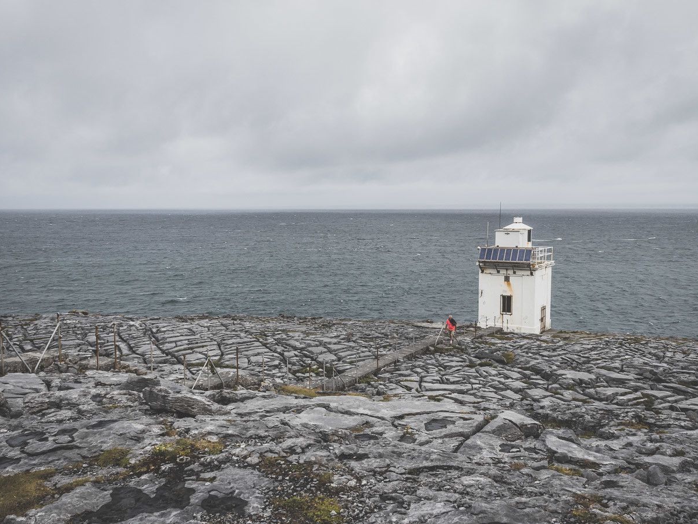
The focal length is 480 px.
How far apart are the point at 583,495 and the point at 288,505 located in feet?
15.1

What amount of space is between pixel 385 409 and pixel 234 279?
5864cm

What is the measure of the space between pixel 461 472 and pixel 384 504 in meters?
1.75

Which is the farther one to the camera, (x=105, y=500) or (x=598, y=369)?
(x=598, y=369)

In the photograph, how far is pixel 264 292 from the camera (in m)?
58.5

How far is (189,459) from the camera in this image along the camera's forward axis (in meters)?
8.50

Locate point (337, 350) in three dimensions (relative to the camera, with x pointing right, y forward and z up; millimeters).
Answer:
(-496, 21616, -3990)

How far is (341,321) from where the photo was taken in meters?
33.1

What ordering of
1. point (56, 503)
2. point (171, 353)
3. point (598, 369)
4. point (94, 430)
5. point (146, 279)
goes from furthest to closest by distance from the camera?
point (146, 279) > point (171, 353) > point (598, 369) > point (94, 430) > point (56, 503)

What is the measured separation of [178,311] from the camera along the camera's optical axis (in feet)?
157

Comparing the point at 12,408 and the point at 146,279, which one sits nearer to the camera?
the point at 12,408

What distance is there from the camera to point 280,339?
79.3 ft

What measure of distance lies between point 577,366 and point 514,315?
11.0 meters

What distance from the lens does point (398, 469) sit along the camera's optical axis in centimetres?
834

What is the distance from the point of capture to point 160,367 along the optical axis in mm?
18167

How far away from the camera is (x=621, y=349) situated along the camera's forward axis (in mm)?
22284

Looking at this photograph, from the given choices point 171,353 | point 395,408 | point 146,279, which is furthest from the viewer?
point 146,279

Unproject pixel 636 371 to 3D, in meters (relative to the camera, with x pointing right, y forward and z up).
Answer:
(10.79, 17.73, -4.10)

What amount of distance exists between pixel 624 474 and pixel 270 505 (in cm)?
637

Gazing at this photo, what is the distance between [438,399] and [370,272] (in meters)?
59.8

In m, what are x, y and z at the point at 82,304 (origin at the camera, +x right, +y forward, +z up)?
(-27.22, 50.04, -4.40)

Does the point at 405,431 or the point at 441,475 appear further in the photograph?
the point at 405,431

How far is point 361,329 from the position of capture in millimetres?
28176
